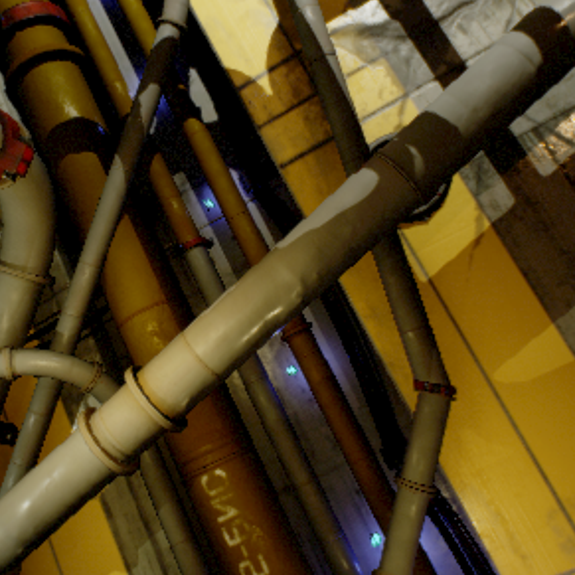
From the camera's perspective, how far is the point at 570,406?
5.45m

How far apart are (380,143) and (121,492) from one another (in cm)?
405

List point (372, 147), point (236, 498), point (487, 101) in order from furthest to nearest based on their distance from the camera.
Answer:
point (372, 147), point (236, 498), point (487, 101)

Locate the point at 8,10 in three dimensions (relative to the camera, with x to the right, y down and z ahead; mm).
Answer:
(-3033, -3002, 6404)

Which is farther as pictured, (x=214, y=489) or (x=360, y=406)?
(x=360, y=406)

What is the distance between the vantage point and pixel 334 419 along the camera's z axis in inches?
226

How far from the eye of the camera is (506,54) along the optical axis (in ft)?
15.3

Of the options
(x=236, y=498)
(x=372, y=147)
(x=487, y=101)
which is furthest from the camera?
(x=372, y=147)

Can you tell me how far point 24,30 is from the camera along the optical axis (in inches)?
255

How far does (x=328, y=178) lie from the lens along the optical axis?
600cm

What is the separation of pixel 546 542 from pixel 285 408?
2.34m

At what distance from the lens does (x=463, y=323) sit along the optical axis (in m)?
5.65

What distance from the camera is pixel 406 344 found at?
534cm

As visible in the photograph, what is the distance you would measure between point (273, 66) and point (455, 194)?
213 centimetres

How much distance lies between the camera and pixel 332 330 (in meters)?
6.26

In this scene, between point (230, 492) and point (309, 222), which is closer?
point (309, 222)

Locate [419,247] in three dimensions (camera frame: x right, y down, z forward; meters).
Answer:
(1.10, -0.35, 5.79)

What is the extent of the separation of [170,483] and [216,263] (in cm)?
222

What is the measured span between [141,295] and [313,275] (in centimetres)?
196

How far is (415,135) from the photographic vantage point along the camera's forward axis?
470cm

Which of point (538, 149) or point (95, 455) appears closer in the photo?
point (95, 455)

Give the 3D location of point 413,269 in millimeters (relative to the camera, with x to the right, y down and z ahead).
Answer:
(1042, -158, 5771)

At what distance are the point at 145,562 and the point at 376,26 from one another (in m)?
5.45
